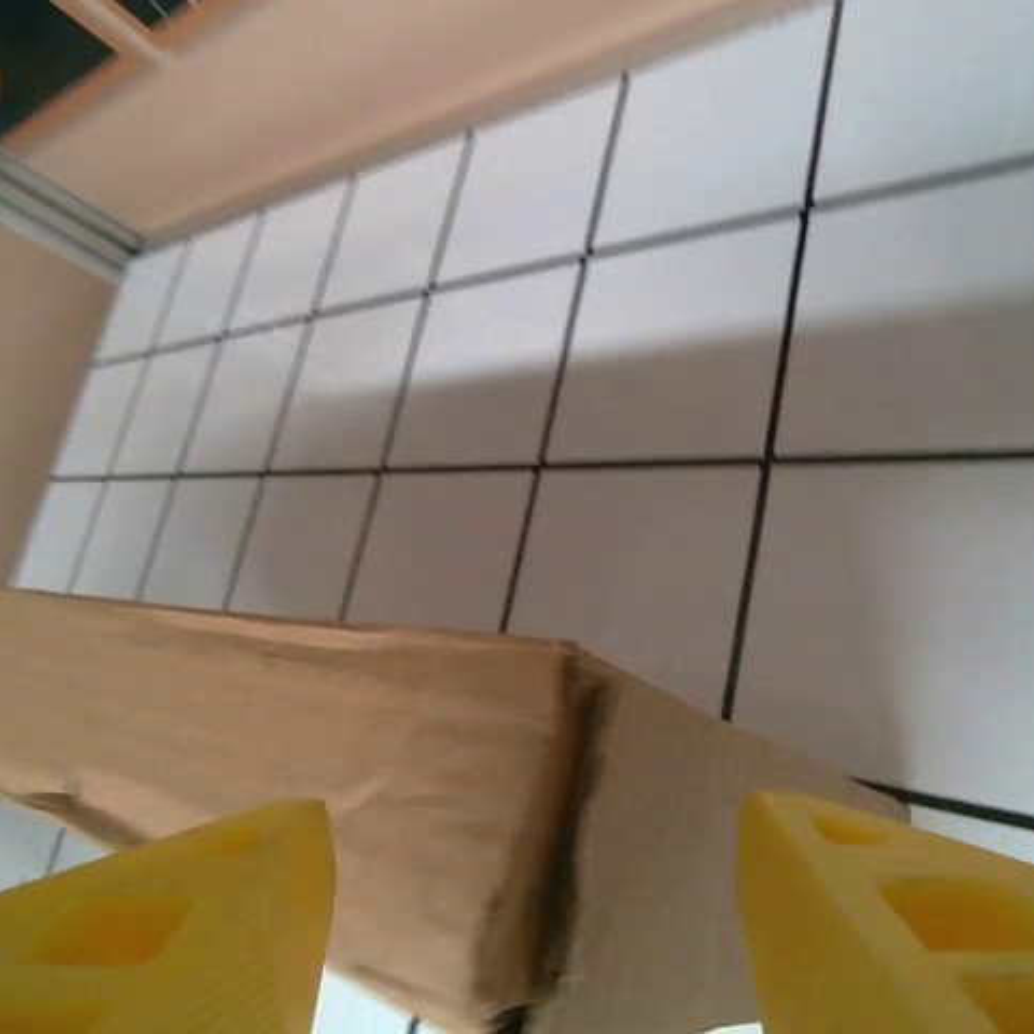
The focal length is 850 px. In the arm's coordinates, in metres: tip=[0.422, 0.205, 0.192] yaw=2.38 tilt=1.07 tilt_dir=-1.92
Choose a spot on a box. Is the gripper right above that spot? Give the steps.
Box: pixel (537, 808)
Spot straight below the gripper: (941, 904)
Error right in the picture ~ -0.013 m
Error up in the picture ~ 0.007 m
Picture right, in the arm's axes = (cos(yaw), sin(yaw)) = (cos(2.38), sin(2.38)) = (-0.724, 0.690)
Picture up, in the arm's axes = (-sin(yaw), cos(yaw)) = (-0.690, -0.724)
Move = error right * picture right + error up * picture up = -0.013 * (-0.724, 0.690) + 0.007 * (-0.690, -0.724) = (0.005, -0.014) m
Target = tip + move = (0.422, 0.205) + (0.005, -0.014) = (0.427, 0.191) m
Distance to move = sqrt(0.005**2 + (-0.014)**2) = 0.015 m
Lined up (within 0.02 m)? 0.015 < 0.02, so yes
